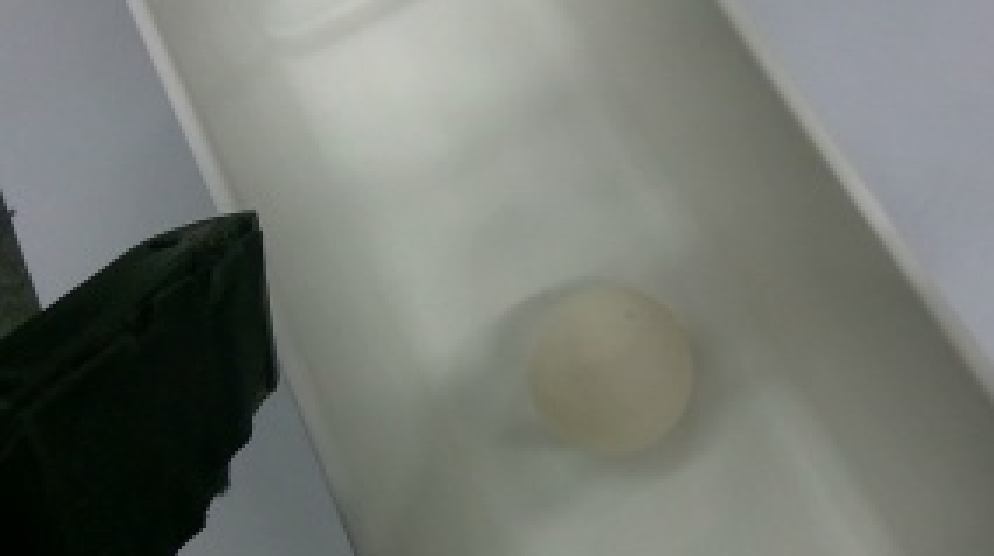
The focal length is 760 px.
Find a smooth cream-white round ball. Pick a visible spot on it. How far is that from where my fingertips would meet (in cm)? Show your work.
Where the fingertips would meet: at (638, 267), depth: about 11.4 cm
Smooth cream-white round ball: at (614, 347), depth: about 20.8 cm
Ahead = object depth - fingertip depth = 20.8 - 11.4 = 9.4 cm
Right of the fingertips: about 0.1 cm
Down from the fingertips: about 2.8 cm
Total distance = sqrt(ahead^2 + right^2 + down^2) = sqrt(9.4^2 + 0.1^2 + 2.8^2) = 9.8 cm
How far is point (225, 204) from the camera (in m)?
0.128
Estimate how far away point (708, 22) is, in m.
0.143
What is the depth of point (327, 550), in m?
0.201
